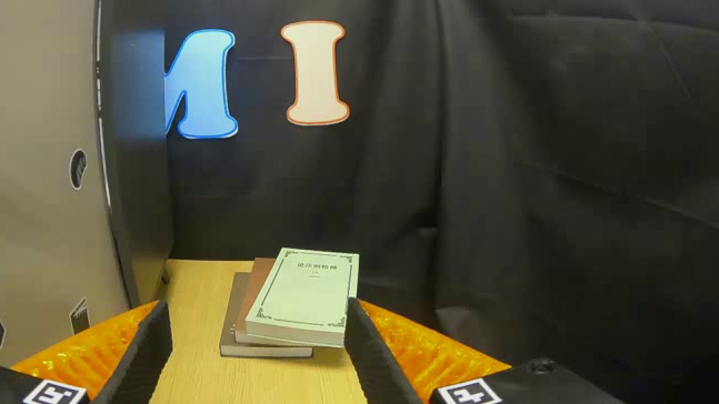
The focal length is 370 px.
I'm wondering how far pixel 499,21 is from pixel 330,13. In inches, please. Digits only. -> 15.8
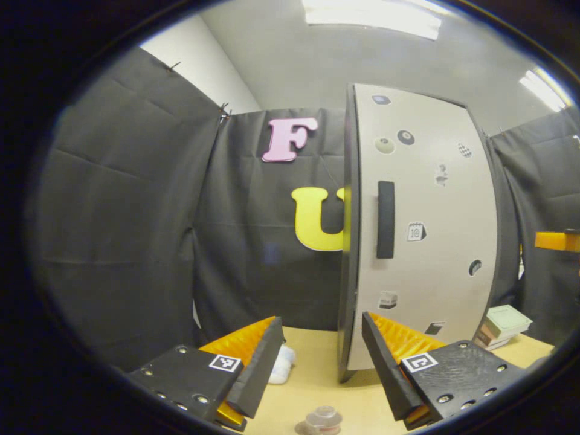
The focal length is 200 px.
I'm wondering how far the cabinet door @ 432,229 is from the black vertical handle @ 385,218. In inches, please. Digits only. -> 4.4
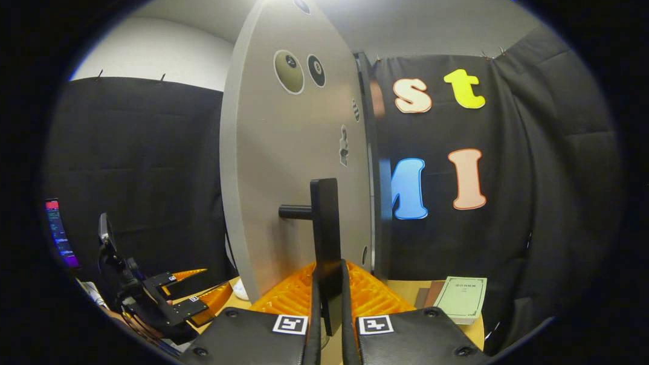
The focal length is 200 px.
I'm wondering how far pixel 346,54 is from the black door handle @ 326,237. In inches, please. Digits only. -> 15.0
